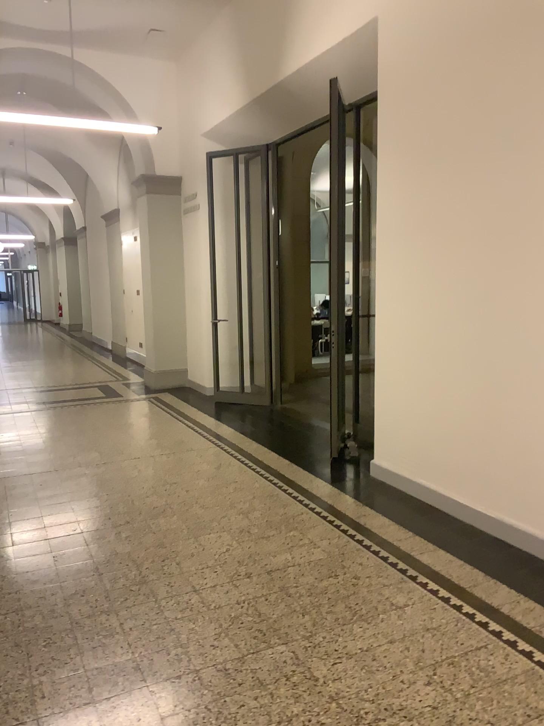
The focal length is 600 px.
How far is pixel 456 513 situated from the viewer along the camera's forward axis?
3.87 m

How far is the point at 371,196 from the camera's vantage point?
4574mm

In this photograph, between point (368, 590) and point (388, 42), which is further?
point (388, 42)

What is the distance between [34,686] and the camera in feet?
7.56

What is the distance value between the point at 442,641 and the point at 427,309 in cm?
216

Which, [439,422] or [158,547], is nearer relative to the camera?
[158,547]

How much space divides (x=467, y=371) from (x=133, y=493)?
246 centimetres

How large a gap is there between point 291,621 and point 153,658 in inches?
24.8

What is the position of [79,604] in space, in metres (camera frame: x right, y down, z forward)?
(-0.91, 1.19, 2.87)

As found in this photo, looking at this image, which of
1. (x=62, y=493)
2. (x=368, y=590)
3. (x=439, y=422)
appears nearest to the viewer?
(x=368, y=590)

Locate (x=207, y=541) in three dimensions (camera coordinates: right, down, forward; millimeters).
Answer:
(-378, 1100, 3551)

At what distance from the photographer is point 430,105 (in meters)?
3.87

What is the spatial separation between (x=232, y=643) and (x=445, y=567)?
1264mm

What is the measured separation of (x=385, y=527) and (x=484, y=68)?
277 cm

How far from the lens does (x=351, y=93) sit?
15.1ft

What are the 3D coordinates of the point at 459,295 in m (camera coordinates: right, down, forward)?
(1.18, -0.38, 3.78)

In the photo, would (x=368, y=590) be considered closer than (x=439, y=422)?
Yes

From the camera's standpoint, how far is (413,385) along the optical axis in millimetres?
4238

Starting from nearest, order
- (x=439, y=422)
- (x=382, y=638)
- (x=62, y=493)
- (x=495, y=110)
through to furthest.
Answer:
(x=382, y=638)
(x=495, y=110)
(x=439, y=422)
(x=62, y=493)

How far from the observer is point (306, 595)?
9.62 ft

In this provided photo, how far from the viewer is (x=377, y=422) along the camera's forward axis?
4637 mm

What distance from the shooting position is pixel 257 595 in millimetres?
2936

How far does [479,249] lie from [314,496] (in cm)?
201
